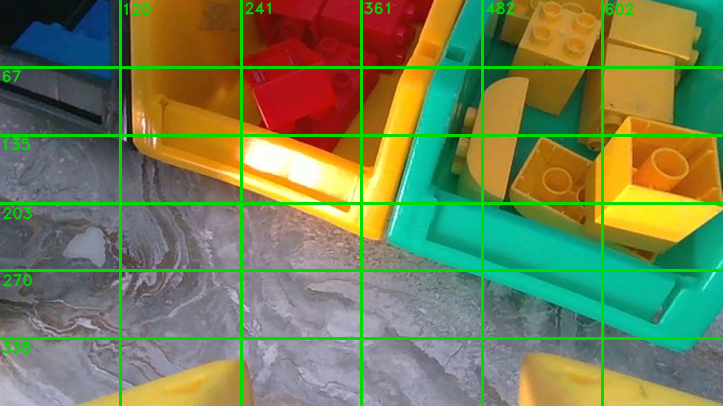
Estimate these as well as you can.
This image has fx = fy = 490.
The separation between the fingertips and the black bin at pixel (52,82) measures 22.0cm.
